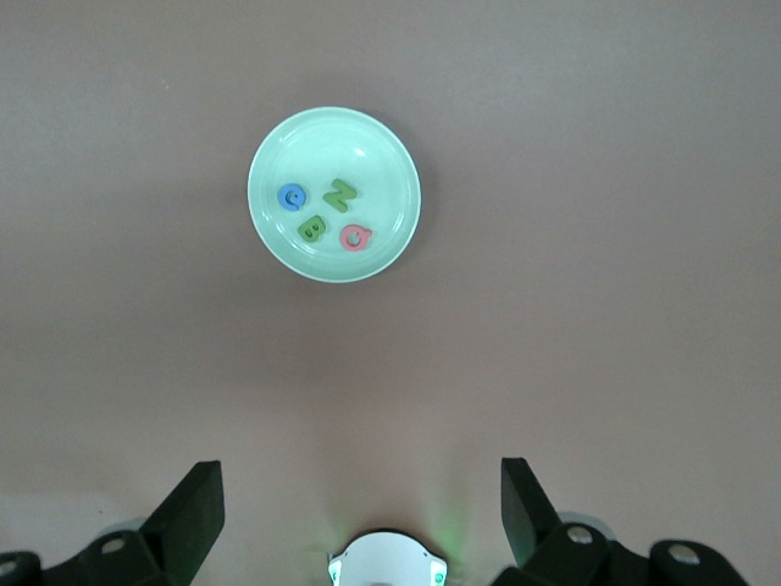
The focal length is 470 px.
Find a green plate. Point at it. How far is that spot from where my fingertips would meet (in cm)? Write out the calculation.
Where the fingertips would meet: at (362, 466), depth: about 16.4 cm
Green plate: at (367, 148), depth: about 53.6 cm
Ahead = object depth - fingertip depth = 53.6 - 16.4 = 37.2 cm
Right of the fingertips: about -1.8 cm
Down from the fingertips: about -22.6 cm
Distance = sqrt(ahead^2 + right^2 + down^2) = sqrt(37.2^2 + (-1.8)^2 + (-22.6)^2) = 43.6 cm
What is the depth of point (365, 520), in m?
0.730
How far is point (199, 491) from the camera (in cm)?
13.0
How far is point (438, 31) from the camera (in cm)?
49.5
